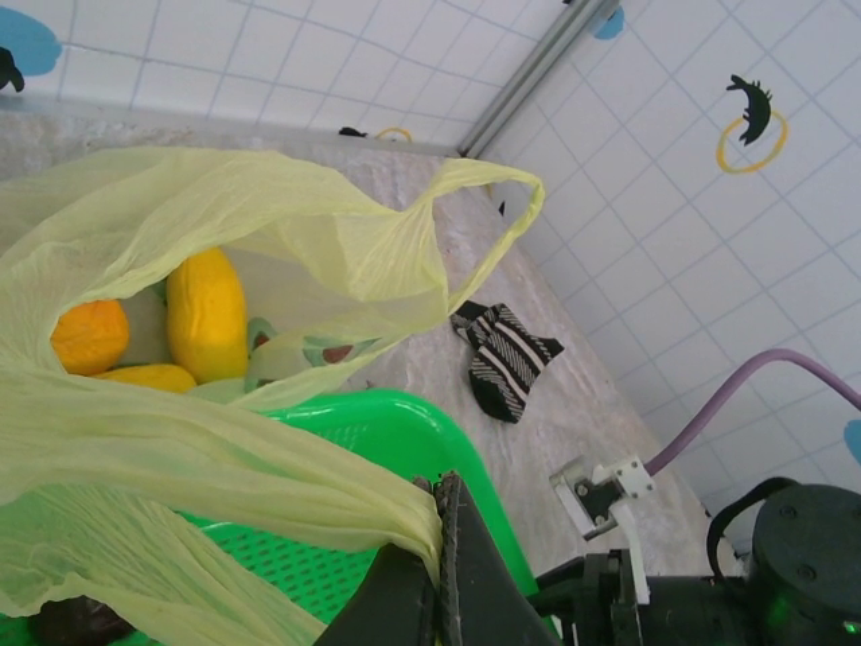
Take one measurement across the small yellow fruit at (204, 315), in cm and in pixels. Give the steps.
Real size ≈ 5.1 cm
Endpoints: (167, 317), (245, 314)
Size in pixels = √((245 − 167)² + (317 − 314)²) = 78 px
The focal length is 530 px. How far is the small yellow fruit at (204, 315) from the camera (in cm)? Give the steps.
Depth = focal length × real size / size in pixels = 530 × 5.1 / 78 = 34.7 cm
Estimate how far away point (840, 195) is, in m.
0.590
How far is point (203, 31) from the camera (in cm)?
49.4
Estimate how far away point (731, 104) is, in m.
0.645
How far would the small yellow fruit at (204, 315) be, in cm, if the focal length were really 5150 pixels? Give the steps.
Depth = focal length × real size / size in pixels = 5150 × 5.1 / 78 = 336.7 cm
